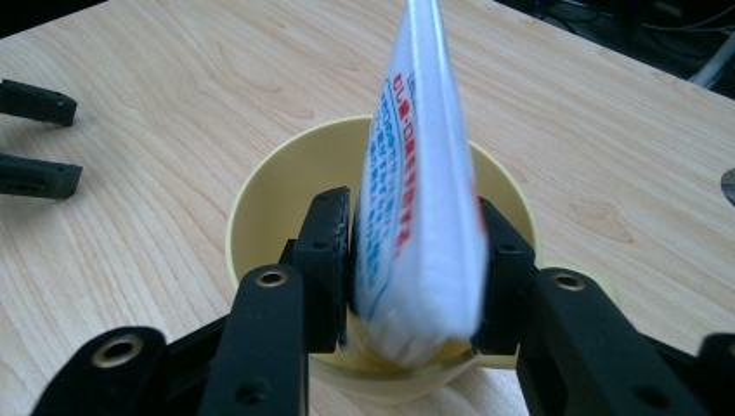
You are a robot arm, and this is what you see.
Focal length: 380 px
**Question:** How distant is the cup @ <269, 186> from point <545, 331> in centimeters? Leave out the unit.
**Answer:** 9.0

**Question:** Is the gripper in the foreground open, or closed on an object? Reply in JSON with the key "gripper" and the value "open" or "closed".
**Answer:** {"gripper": "closed"}

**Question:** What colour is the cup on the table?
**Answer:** The cup is pale yellow.

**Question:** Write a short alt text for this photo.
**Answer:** A black robot gripper with a printed tube between its fingers, above a cup on a wood-grain table.

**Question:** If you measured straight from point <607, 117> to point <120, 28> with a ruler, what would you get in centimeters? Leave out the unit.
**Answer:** 43.2

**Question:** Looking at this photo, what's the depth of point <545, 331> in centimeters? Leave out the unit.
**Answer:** 6.5

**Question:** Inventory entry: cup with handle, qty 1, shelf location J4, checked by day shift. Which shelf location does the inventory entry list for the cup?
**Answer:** The entry lists shelf location J4.

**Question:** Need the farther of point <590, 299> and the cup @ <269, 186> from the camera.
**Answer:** cup @ <269, 186>

